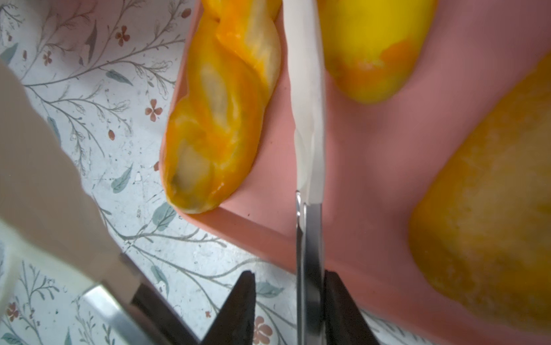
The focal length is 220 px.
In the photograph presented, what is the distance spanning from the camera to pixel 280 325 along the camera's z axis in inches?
5.05

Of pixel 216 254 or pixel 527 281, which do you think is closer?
pixel 527 281

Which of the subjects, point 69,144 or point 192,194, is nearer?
point 192,194

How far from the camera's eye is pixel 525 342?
8.8cm

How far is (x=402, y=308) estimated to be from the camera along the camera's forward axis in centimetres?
9.9

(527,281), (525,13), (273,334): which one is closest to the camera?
(527,281)

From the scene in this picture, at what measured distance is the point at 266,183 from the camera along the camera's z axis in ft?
0.412

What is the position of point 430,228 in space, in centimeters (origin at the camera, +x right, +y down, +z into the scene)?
(5.3, 1.8, 7.3)

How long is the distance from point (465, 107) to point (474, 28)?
3.3 centimetres

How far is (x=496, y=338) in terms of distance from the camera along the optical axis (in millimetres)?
91

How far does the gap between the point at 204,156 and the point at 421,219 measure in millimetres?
95

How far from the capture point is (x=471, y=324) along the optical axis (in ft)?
0.308

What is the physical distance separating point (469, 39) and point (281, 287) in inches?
5.74

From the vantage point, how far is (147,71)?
16.0cm

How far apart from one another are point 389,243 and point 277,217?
0.057m

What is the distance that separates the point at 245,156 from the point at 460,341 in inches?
4.62

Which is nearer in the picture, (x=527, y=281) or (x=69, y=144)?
(x=527, y=281)

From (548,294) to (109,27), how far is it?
0.879 ft

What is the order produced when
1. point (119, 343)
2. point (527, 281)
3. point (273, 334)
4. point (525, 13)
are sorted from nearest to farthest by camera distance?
point (527, 281), point (525, 13), point (273, 334), point (119, 343)

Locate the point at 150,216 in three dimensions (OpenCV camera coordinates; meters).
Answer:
(-0.085, 0.028, 0.161)

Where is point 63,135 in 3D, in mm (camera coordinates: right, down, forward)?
(-173, -29, 193)

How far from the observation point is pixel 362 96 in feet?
0.307

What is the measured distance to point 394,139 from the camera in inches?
4.00
